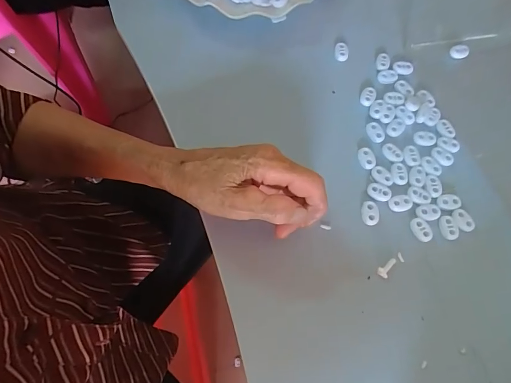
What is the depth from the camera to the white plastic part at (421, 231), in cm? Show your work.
Opposite edges: (413, 219), (430, 241)
Physical size parallel to the image plane ≈ 2.5 cm
Apparent size = sqrt((430 - 413)^2 + (241 - 219)^2) = 28 px
Focal length ≈ 350 px
Depth = focal length * physical size / apparent size = 350 * 2.5 / 28 = 31.2 cm
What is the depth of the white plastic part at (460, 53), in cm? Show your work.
Opposite edges: (449, 51), (469, 51)
Physical size parallel to the image plane ≈ 2.2 cm
Apparent size = 469 - 449 = 20 px
Depth = focal length * physical size / apparent size = 350 * 2.2 / 20 = 38.5 cm
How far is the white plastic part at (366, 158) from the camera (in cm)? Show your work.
Opposite edges: (367, 147), (367, 170)
Physical size parallel to the image plane ≈ 2.1 cm
Apparent size = 170 - 147 = 23 px
Depth = focal length * physical size / apparent size = 350 * 2.1 / 23 = 32.0 cm
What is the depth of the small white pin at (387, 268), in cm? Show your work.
Opposite edges: (394, 258), (383, 278)
Physical size parallel to the image plane ≈ 1.9 cm
Apparent size = sqrt((394 - 383)^2 + (278 - 258)^2) = 23 px
Depth = focal length * physical size / apparent size = 350 * 1.9 / 23 = 28.9 cm
